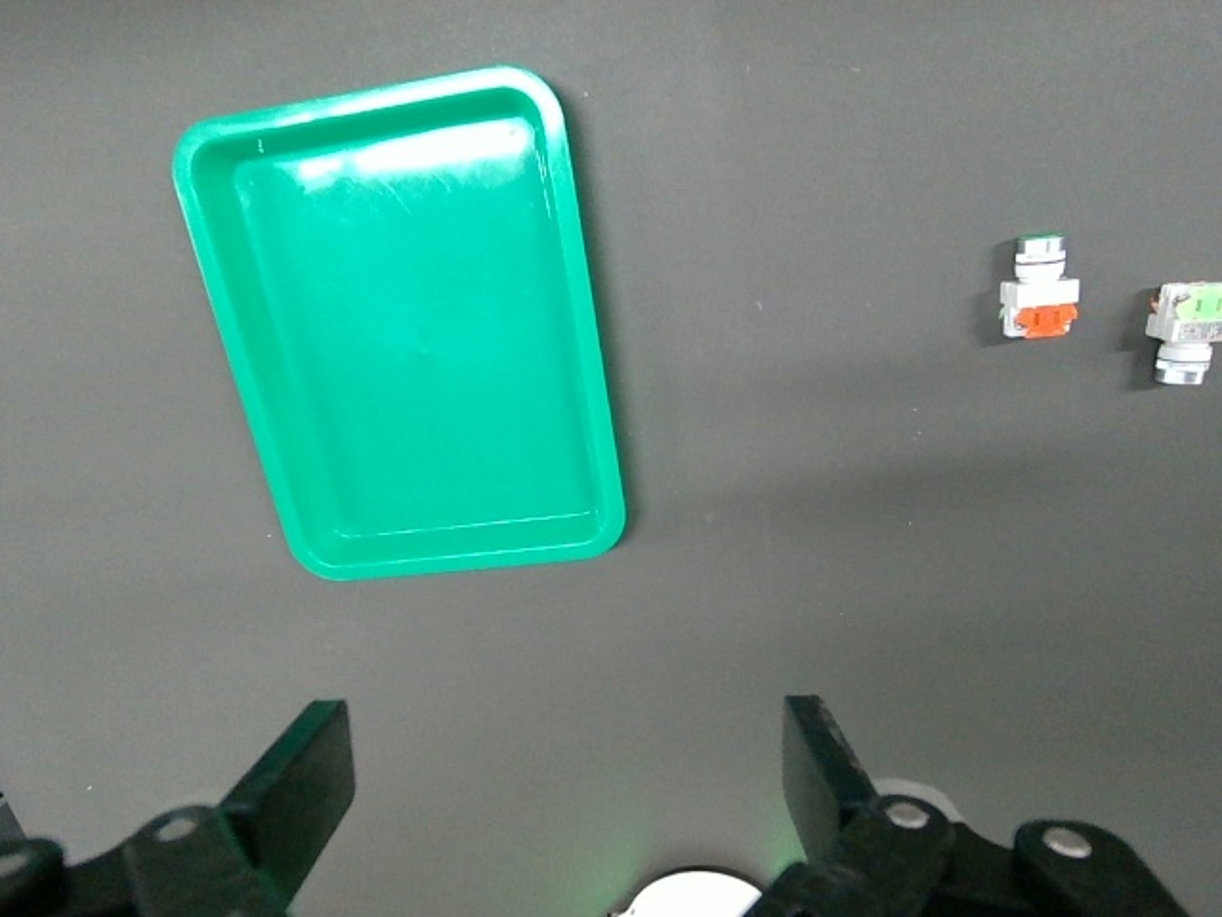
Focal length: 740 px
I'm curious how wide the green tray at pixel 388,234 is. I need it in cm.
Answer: 26.3 centimeters.
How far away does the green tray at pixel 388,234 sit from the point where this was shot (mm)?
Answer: 512 millimeters.
